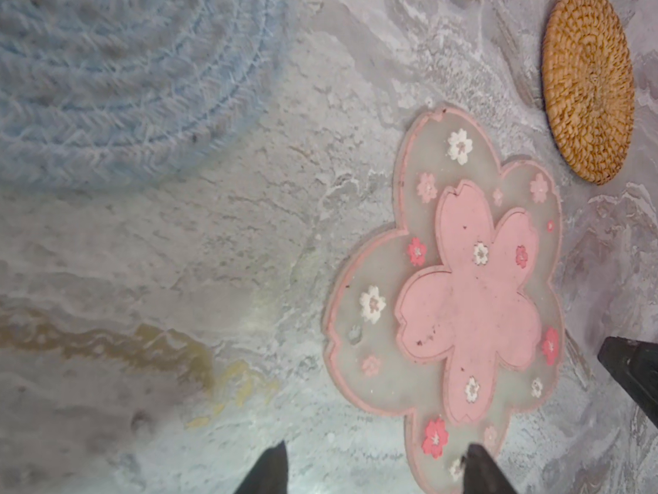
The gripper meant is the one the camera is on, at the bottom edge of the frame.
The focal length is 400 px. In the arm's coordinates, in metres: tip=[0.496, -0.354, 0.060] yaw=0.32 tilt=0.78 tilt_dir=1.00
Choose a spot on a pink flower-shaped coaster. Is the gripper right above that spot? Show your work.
Pink flower-shaped coaster: at (445, 328)
Going straight down, the gripper lands at: (292, 410)
Offset right in the picture ≈ 0.070 m
Offset up in the picture ≈ 0.015 m
Picture right, in the arm's axes = (cos(yaw), sin(yaw)) = (cos(0.32), sin(0.32)) = (0.949, 0.315)
Picture up, in the arm's axes = (-sin(yaw), cos(yaw)) = (-0.315, 0.949)
Move = offset right * picture right + offset up * picture up = 0.070 * (0.949, 0.315) + 0.015 * (-0.315, 0.949) = (0.062, 0.036) m
Goal = tip + move = (0.496, -0.354) + (0.062, 0.036) = (0.558, -0.318) m
Distance to move = sqrt(0.062^2 + 0.036^2) = 0.072 m
Lined up (within 0.02 m)? 0.072 >= 0.02, so no
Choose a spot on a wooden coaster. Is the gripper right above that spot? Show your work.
Wooden coaster: at (586, 64)
Going straight down, the gripper lands at: (292, 410)
Offset right in the picture ≈ 0.182 m
Offset up in the picture ≈ 0.145 m
Picture right, in the arm's axes = (cos(yaw), sin(yaw)) = (cos(0.32), sin(0.32)) = (0.949, 0.315)
Picture up, in the arm's axes = (-sin(yaw), cos(yaw)) = (-0.315, 0.949)
Move = offset right * picture right + offset up * picture up = 0.182 * (0.949, 0.315) + 0.145 * (-0.315, 0.949) = (0.127, 0.195) m
Goal = tip + move = (0.496, -0.354) + (0.127, 0.195) = (0.623, -0.159) m
Distance to move = sqrt(0.127^2 + 0.195^2) = 0.233 m
Lined up (within 0.02 m)? 0.233 >= 0.02, so no
